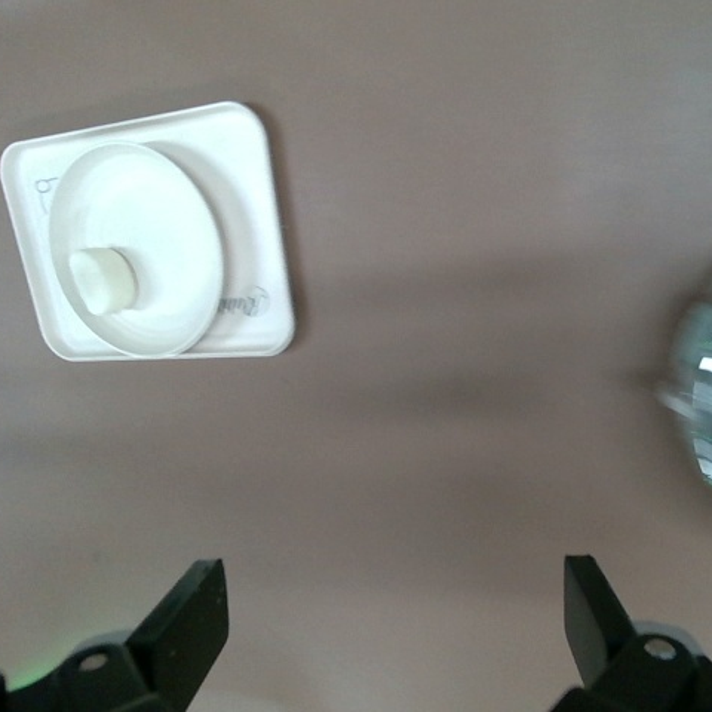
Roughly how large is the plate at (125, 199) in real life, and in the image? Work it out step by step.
Real size ≈ 20.2 cm
Edges: (136, 144), (136, 355)
Apparent size = 355 − 144 = 211 px
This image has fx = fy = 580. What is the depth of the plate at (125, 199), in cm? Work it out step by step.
Distance = focal length × real size ÷ apparent size = 580 × 20.2 ÷ 211 = 55.5 cm
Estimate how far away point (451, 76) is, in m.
0.426
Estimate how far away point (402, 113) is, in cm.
44.4
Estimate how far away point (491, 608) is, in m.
0.535
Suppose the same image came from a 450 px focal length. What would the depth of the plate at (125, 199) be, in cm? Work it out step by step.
Distance = focal length × real size ÷ apparent size = 450 × 20.2 ÷ 211 = 43.1 cm
